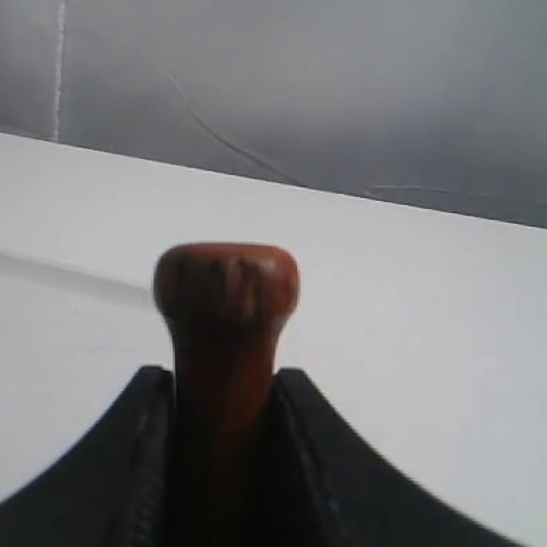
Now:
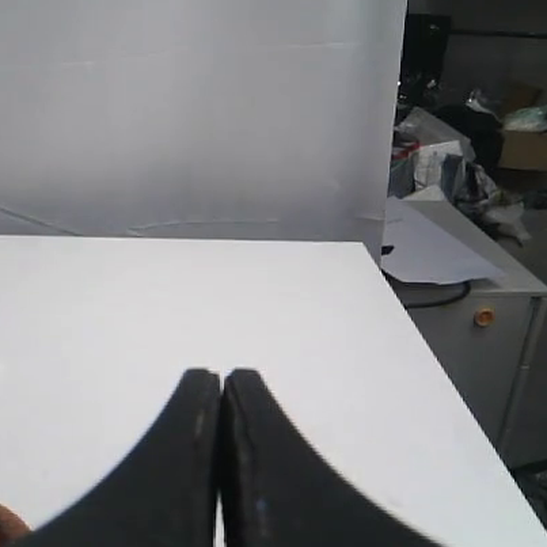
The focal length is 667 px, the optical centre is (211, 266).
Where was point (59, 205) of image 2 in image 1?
[291, 149]
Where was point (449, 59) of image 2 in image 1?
out of view
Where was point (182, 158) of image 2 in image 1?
[448, 113]
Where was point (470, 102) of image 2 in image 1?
out of view
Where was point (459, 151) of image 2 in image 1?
out of view
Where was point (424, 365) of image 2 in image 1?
out of view
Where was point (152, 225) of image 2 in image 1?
[391, 188]
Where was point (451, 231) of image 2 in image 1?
out of view
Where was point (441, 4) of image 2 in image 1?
out of view
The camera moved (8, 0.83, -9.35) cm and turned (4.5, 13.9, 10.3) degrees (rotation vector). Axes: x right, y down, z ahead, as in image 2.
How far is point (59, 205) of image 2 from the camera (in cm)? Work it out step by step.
In image 1: (291, 149)
Lens distortion: small
With the camera's turn undone = (291, 149) rotated by (-4.5, -13.9, -10.3) degrees = (112, 204)
Parallax in x = 112 − 59 = 53 px
Pixels from centre = 112 − 211 = -99 px
Depth = (focal length × move right − pixels from centre × move ahead) ÷ parallax = (667 × 8 − (-99) × (-9.35)) ÷ 53 = (5336 − 925.65) ÷ 53 = 4410.35 ÷ 53 = 83.2 cm
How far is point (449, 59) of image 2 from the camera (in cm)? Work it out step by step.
In image 1: out of view, so can't triangulate
Depth by eye ≈ 385.8 cm
